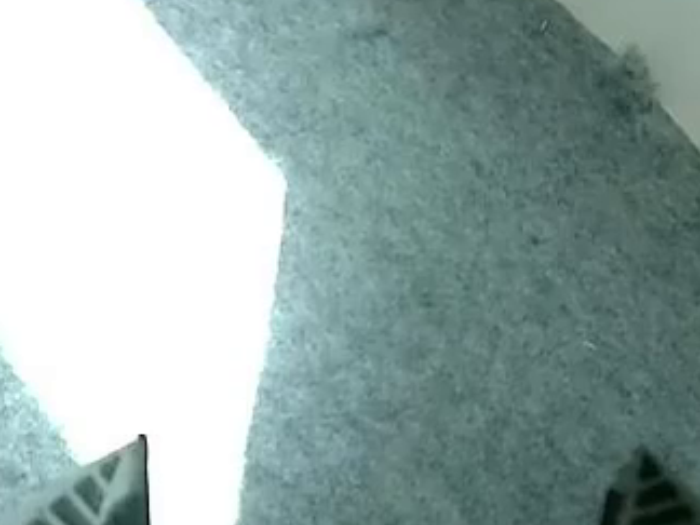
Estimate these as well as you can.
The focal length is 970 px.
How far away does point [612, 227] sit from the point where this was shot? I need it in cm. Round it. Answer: 45 cm.
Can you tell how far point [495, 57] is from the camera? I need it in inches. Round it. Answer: 19 in.
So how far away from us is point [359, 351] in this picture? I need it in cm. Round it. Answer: 34 cm.
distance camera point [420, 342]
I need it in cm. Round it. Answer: 36 cm.
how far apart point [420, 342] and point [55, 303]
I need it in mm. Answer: 133 mm.
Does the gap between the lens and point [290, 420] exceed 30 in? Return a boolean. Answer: False
